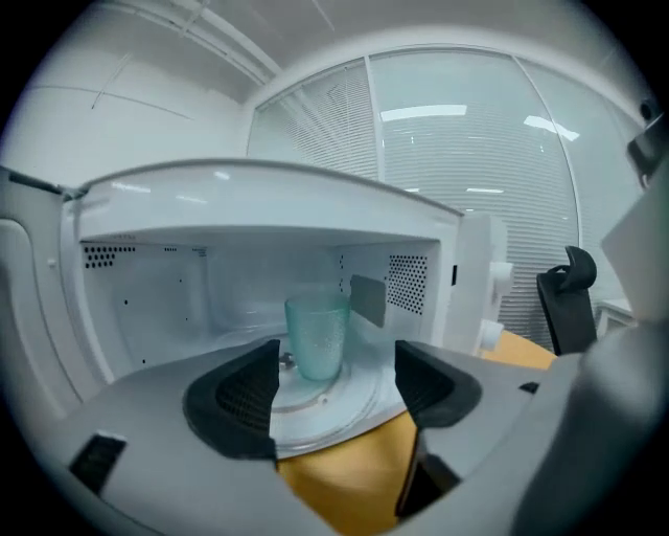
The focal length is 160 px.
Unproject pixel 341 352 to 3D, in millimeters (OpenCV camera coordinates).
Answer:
(6, 104, 180)

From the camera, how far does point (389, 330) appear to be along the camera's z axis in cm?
20.2

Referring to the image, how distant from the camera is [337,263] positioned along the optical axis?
0.37 metres

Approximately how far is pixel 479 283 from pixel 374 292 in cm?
14.0

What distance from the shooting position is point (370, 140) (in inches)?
26.87

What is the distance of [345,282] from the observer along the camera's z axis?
33.5 cm

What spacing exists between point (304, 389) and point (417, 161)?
89.3cm

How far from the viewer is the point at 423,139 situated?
0.58 m

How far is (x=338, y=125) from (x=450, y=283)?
3.444ft

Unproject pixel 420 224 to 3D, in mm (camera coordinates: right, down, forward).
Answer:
(68, -35, 117)

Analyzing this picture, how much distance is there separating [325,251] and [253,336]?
9.57 inches

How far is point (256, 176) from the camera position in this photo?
0.219 ft

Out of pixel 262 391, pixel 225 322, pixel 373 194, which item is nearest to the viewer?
pixel 262 391

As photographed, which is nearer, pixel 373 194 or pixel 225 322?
pixel 373 194

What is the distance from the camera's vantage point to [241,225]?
7.0cm

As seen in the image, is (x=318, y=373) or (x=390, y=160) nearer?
(x=318, y=373)

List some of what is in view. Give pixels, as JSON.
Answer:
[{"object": "round glass turntable", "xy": [323, 407]}]

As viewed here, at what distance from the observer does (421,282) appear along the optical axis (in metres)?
0.15
